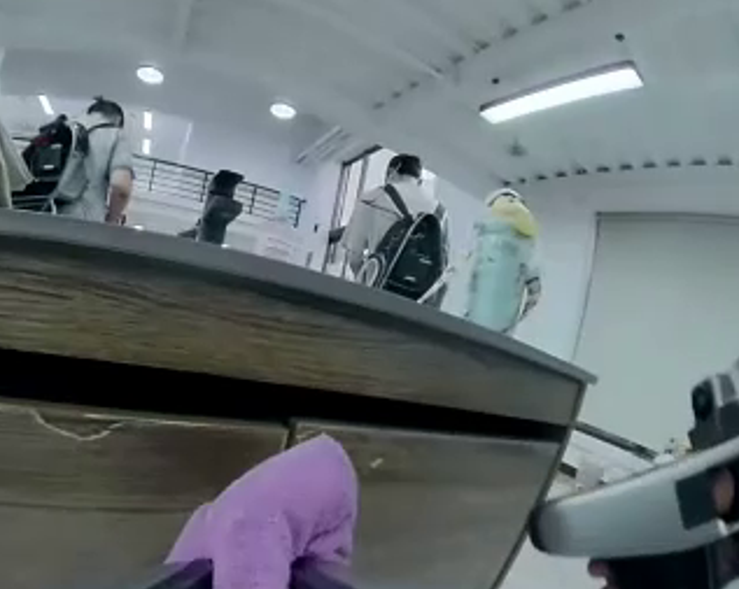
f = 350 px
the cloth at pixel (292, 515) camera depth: 0.08 m.
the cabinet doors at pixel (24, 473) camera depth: 0.11 m.
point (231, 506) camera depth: 0.08 m.
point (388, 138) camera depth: 3.63 m.
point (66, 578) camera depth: 0.11 m.
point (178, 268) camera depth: 0.16 m.
